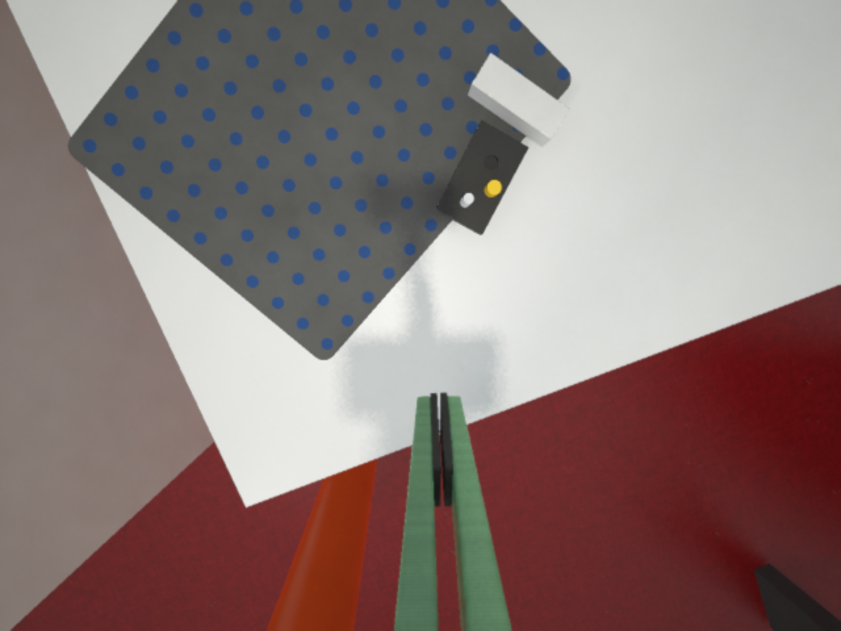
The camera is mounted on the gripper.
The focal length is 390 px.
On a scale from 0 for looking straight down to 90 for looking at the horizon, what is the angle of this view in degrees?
approximately 8 deg
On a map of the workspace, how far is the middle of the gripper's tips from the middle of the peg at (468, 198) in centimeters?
approximately 10.3 centimeters
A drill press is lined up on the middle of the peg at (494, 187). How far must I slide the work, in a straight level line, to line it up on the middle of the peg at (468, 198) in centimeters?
approximately 2.4 centimeters
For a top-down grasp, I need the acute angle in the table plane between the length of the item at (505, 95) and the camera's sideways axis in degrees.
approximately 32 deg
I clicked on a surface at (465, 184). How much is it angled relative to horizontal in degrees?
approximately 0 deg
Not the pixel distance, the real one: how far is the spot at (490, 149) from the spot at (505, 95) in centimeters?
approximately 4.0 centimeters
